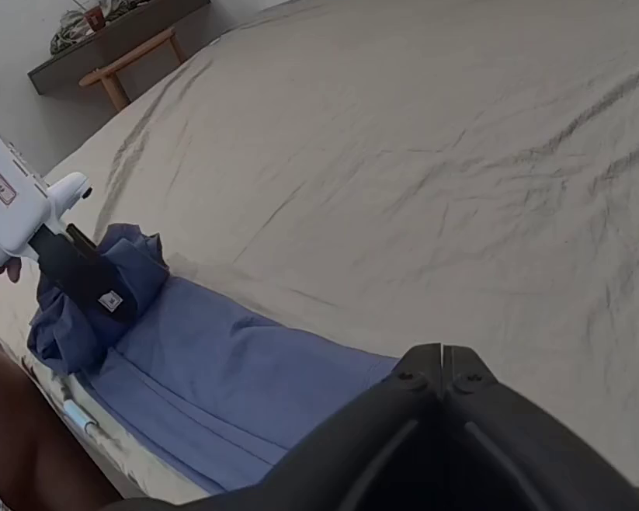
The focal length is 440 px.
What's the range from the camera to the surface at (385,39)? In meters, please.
around 0.818 m
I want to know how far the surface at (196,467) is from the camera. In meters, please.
around 0.316 m
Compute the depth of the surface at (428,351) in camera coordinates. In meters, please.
around 0.104 m
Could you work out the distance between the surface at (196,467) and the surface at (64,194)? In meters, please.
around 0.258 m
